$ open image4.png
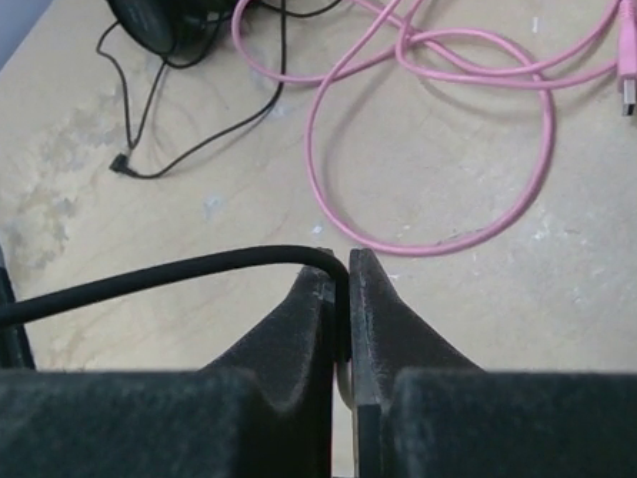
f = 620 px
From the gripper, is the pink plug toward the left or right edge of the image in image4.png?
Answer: Right.
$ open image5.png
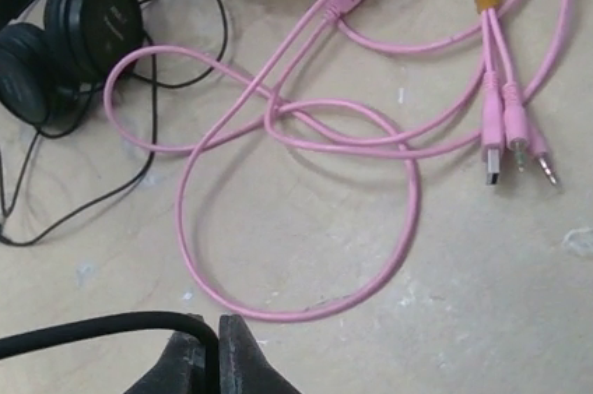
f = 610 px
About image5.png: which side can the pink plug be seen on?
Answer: Right.
